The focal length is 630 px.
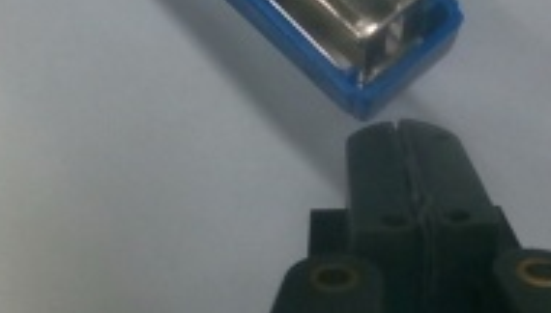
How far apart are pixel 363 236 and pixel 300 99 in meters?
0.062

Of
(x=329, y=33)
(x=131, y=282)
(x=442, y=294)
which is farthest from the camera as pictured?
(x=131, y=282)

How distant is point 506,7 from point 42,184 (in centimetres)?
10.7

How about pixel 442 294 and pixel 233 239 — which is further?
pixel 233 239

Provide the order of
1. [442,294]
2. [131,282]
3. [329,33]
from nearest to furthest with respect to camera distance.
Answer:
[442,294], [329,33], [131,282]

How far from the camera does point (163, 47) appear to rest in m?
0.142

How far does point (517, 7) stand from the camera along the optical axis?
13.7cm

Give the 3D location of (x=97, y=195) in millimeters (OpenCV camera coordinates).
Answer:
(-36, 8, 133)

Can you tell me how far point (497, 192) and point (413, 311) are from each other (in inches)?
2.23

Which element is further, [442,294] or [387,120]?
[387,120]

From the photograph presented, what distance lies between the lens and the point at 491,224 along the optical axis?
0.076 m

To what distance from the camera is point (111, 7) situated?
0.478 feet

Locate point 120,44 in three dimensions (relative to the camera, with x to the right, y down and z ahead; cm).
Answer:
(-3.4, -2.5, 14.3)

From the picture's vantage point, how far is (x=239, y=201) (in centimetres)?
13.0

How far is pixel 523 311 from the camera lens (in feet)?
0.205

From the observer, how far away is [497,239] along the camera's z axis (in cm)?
7.7

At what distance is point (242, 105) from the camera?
0.446 ft

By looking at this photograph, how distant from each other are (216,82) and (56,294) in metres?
0.053

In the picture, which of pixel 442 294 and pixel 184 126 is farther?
pixel 184 126

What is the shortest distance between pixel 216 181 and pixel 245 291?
0.91 inches

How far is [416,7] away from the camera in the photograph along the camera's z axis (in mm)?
98

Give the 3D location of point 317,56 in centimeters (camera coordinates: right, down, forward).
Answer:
(0.7, -1.6, 10.2)

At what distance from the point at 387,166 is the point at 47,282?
0.247 ft
